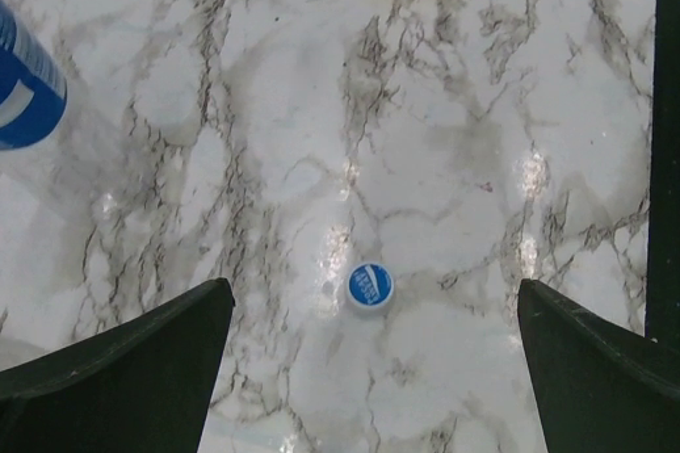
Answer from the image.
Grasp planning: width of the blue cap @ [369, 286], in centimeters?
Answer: Just about 2.6 cm.
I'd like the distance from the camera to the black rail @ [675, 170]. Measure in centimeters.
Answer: Roughly 35.3 cm from the viewpoint.
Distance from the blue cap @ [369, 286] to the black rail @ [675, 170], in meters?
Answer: They're about 0.229 m apart.
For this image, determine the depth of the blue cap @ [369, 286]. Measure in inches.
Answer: Looks like 11.7 in.
